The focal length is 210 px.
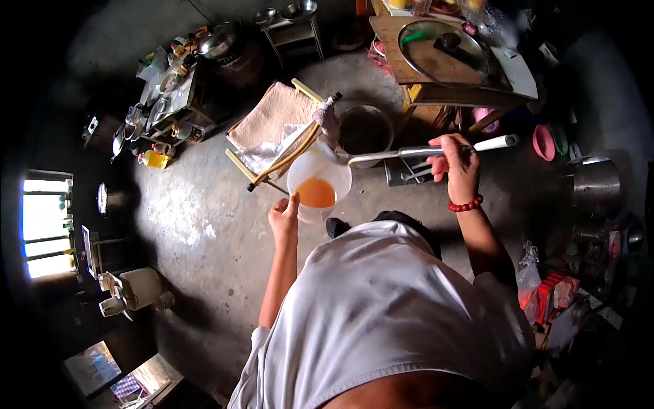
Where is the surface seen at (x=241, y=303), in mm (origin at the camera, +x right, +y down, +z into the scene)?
(-884, 812, 1520)

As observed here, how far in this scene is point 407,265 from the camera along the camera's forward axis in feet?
0.851

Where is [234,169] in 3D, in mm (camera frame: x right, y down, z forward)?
(-841, -310, 1436)

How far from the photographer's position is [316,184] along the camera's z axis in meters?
0.686

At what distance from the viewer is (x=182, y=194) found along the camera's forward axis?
1513 mm

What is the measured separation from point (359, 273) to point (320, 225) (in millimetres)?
1119

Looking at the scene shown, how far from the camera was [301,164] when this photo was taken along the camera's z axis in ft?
1.685

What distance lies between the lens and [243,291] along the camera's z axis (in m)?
1.485

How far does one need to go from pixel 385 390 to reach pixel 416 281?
146 mm

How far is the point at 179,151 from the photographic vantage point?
1.428 m

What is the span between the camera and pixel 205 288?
60.21 inches

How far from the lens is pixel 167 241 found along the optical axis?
5.104ft

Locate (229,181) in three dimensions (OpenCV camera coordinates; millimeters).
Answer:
(-881, -212, 1437)

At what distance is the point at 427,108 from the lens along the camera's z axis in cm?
122.3

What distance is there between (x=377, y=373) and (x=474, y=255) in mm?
312

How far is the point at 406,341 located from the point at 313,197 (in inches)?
23.28
